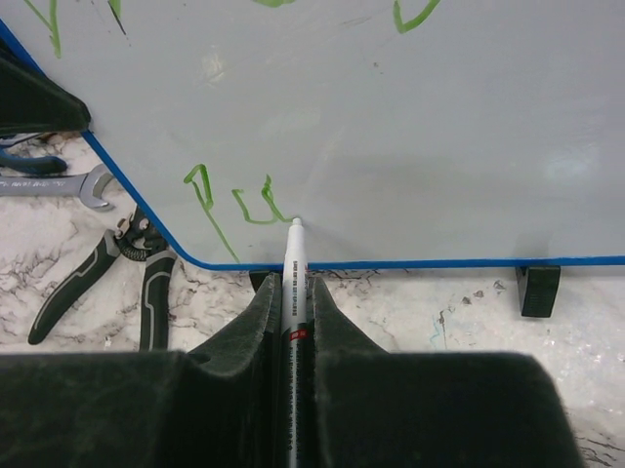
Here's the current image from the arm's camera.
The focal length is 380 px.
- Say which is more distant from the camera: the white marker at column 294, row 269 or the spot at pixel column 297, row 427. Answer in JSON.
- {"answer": "white marker at column 294, row 269"}
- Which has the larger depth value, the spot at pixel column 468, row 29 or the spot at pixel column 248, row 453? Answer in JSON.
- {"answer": "spot at pixel column 468, row 29"}
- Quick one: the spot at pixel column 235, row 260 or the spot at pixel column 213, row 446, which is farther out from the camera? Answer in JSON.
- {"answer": "spot at pixel column 235, row 260"}
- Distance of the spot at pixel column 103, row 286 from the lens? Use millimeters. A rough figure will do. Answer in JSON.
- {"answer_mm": 295}
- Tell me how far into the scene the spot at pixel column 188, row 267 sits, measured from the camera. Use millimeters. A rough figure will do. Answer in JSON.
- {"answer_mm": 273}
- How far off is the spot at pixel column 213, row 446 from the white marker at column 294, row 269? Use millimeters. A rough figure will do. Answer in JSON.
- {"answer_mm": 101}
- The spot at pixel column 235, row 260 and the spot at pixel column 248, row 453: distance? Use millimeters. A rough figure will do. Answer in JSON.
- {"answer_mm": 169}
